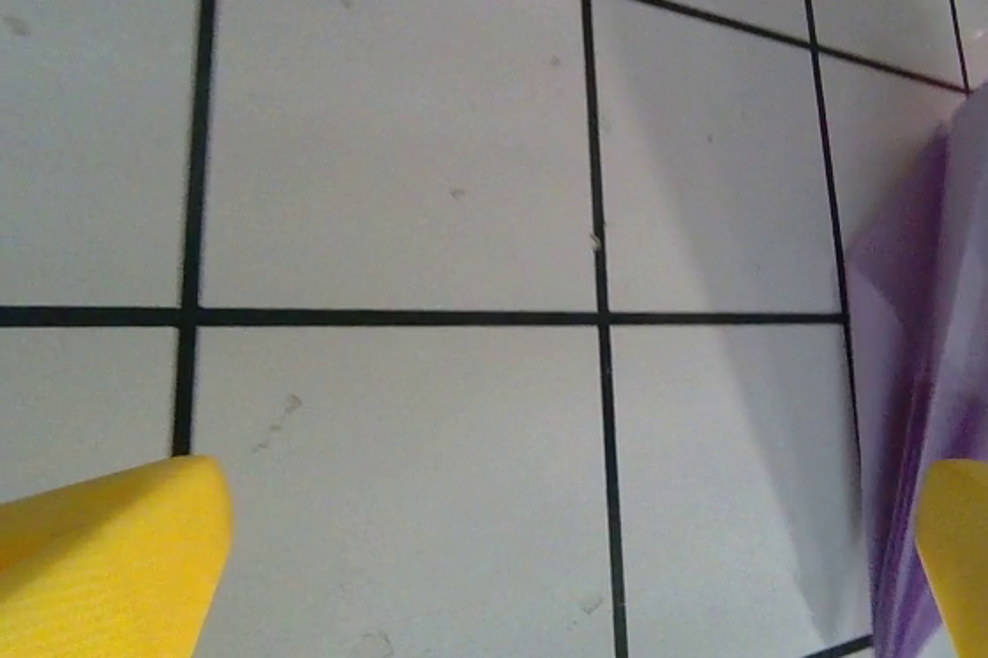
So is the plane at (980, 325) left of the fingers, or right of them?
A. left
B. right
B
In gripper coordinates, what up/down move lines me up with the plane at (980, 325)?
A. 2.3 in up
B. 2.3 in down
B
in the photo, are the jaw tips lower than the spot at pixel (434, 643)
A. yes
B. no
B
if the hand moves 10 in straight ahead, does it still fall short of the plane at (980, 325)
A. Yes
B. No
B
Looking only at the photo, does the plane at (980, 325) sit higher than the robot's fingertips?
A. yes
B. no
A
